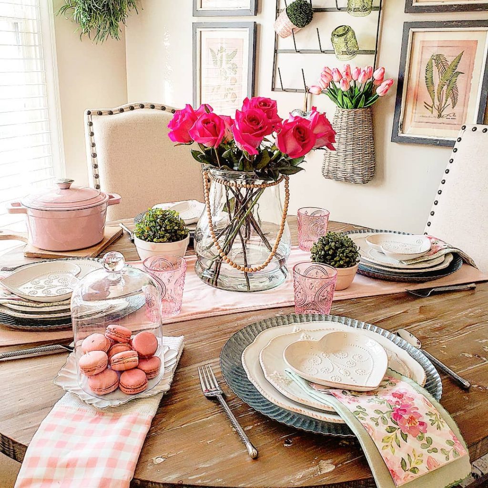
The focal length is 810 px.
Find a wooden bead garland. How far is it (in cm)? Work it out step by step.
Location: (239, 186)
Edge pixels: (234, 181), (260, 269)
Size in the image = sqrt((260 - 234)**2 + (269 - 181)**2) = 92 px
Real size ~ 17.7 cm
Depth = focal length * real size / size in the image = 810 * 17.7 / 92 = 155.8 cm
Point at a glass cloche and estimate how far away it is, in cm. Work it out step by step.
Location: (118, 330)
Edge pixels: (115, 252), (119, 399)
Size in the image = sqrt((119 - 115)**2 + (399 - 252)**2) = 147 px
Real size ~ 23.8 cm
Depth = focal length * real size / size in the image = 810 * 23.8 / 147 = 131.1 cm
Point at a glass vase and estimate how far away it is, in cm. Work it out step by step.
Location: (242, 231)
Edge pixels: (239, 171), (244, 291)
Size in the image = sqrt((244 - 239)**2 + (291 - 171)**2) = 120 px
Real size ~ 23.5 cm
Depth = focal length * real size / size in the image = 810 * 23.5 / 120 = 158.6 cm
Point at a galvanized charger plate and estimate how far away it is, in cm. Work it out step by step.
Location: (288, 416)
Edge pixels: (222, 371), (436, 371)
Size in the image = 436 - 222 = 214 px
Real size ~ 33.8 cm
Depth = focal length * real size / size in the image = 810 * 33.8 / 214 = 127.9 cm
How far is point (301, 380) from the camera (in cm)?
123.4
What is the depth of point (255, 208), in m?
1.560
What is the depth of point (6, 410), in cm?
120.1
